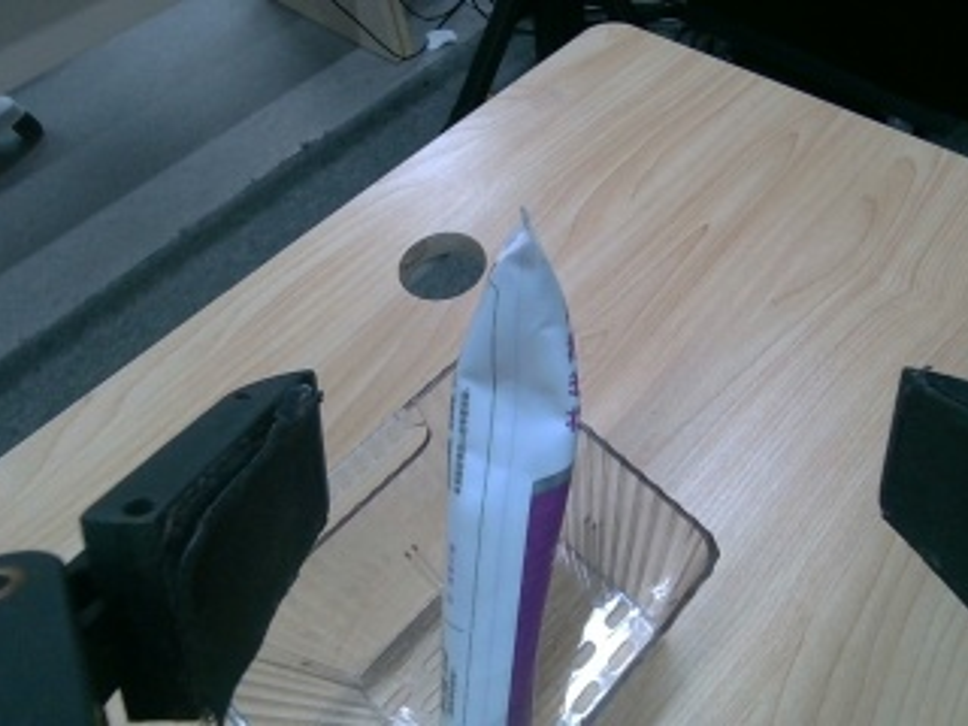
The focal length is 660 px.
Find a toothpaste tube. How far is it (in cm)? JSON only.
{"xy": [515, 400], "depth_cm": 17.4}
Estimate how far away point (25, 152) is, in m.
1.447
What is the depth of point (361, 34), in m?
1.540
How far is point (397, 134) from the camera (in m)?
1.376
